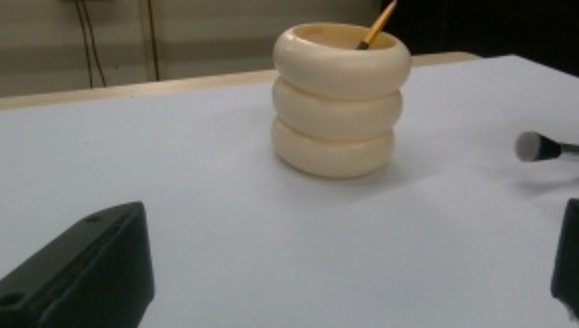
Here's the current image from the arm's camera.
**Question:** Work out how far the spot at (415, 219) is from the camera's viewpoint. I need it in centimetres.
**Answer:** The camera is separated from the spot at (415, 219) by 30 centimetres.

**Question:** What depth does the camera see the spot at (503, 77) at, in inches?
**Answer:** The camera is separated from the spot at (503, 77) by 23 inches.

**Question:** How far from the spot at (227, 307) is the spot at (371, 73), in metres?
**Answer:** The vector from the spot at (371, 73) to the spot at (227, 307) has a length of 0.17 metres.

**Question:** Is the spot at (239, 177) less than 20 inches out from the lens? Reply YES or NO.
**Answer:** YES

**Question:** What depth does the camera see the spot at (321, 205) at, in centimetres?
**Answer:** The spot at (321, 205) appears at a camera distance of 30 centimetres.

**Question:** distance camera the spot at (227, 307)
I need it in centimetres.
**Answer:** From where the picture was taken, the spot at (227, 307) is about 22 centimetres away.

